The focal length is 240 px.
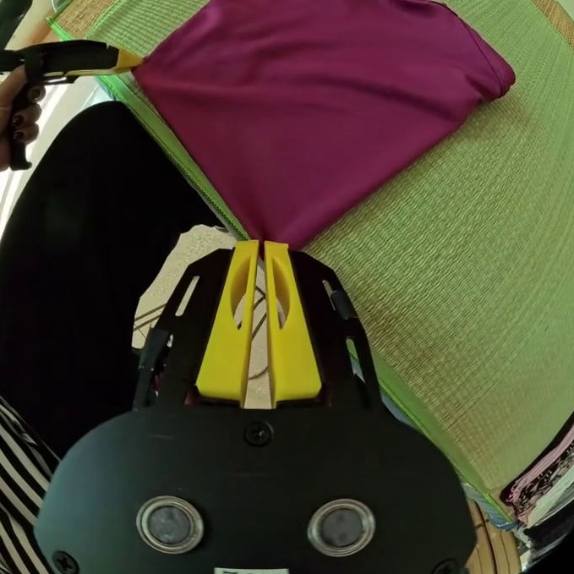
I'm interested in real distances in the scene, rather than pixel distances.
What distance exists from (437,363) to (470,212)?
0.16 meters

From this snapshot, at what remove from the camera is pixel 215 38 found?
0.15 metres

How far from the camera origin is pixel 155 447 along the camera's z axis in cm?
4.3

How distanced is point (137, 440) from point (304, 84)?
26.8 centimetres

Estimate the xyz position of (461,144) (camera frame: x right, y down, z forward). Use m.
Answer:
(0.191, -0.139, 0.184)

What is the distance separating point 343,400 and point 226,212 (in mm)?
192

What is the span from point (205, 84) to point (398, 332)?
315 millimetres

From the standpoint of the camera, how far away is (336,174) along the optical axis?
194 mm

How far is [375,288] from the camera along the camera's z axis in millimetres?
218

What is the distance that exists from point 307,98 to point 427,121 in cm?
12.2

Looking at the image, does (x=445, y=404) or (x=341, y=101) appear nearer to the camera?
(x=341, y=101)

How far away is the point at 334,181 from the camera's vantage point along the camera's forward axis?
7.69 inches

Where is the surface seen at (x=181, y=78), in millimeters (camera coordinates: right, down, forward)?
(-107, -216, 168)

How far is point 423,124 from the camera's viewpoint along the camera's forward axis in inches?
6.89

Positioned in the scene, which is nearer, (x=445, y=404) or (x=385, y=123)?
(x=385, y=123)

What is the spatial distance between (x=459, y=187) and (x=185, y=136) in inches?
11.23

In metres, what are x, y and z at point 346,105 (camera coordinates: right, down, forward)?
(0.061, -0.166, 0.178)

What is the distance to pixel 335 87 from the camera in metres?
0.17

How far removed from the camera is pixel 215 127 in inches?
7.35

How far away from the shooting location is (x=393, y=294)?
0.712ft
